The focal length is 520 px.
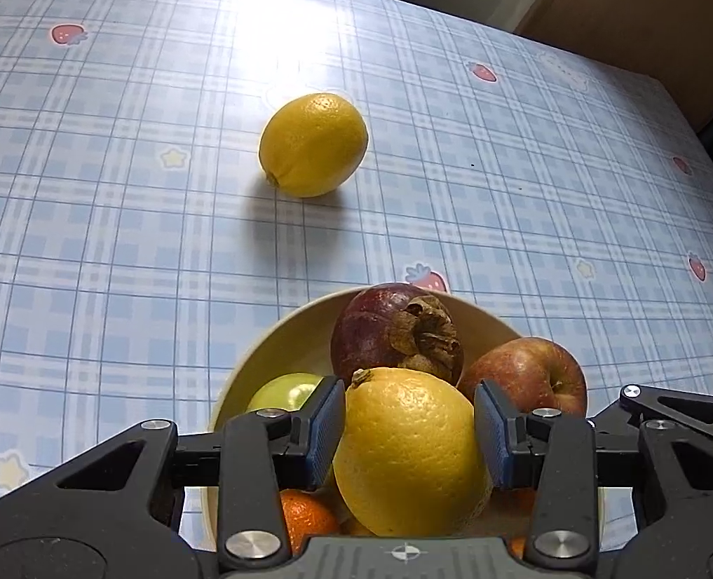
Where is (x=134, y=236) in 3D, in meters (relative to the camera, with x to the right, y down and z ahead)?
(-0.106, -0.024, 0.233)

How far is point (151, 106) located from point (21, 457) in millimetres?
201

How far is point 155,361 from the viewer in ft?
0.687

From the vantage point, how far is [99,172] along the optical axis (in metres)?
0.243

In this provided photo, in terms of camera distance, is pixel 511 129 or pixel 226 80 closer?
pixel 226 80

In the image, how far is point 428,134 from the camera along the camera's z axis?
1.129ft

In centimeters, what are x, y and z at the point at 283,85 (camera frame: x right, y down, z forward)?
(-5.0, -13.0, 32.2)

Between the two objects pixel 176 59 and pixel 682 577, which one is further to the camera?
pixel 176 59

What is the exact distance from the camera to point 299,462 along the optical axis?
0.316 feet

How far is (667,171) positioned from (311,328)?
0.426m

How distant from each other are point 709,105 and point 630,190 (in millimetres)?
409

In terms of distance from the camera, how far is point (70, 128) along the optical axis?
0.249 metres

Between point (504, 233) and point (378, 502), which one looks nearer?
point (378, 502)

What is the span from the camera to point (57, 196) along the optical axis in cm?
22.8

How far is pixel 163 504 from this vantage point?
0.249 feet

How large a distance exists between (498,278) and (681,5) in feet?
1.834

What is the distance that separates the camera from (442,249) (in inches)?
11.61
